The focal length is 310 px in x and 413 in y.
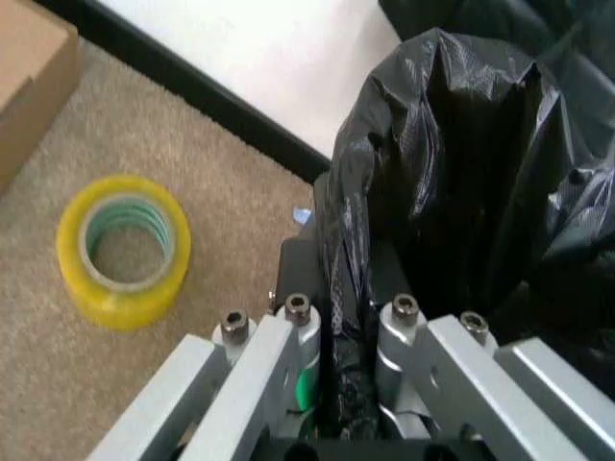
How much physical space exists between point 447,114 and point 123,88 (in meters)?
0.434

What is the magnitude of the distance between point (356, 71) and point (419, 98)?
0.297 metres

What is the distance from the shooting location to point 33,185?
32.4 cm

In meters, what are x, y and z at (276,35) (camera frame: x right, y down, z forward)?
(-0.036, -0.181, 0.385)

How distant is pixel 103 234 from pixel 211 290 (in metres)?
0.123

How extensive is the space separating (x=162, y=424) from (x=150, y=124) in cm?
42.1

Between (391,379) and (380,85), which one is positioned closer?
(391,379)

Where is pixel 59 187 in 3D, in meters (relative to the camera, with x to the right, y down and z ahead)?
(-0.268, -0.034, 0.336)

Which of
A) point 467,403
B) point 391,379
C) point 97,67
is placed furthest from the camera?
point 97,67

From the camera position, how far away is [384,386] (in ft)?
0.300

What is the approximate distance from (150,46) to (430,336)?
18.17 inches

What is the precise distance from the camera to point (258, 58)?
16.13 inches

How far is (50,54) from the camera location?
0.333 meters

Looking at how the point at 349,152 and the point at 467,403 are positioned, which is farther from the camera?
the point at 349,152

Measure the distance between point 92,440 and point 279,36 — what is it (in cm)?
37.4

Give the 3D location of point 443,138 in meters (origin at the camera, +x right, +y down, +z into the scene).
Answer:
(0.059, -0.029, 0.132)

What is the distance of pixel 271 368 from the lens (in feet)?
0.234

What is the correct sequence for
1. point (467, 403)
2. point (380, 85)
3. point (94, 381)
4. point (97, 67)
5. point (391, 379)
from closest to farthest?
point (467, 403)
point (391, 379)
point (380, 85)
point (94, 381)
point (97, 67)

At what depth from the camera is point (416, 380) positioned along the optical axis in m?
0.084

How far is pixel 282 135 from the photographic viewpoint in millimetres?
472

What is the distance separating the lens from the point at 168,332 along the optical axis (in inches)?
13.18

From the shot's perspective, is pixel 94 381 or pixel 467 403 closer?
pixel 467 403

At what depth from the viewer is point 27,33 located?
0.331m
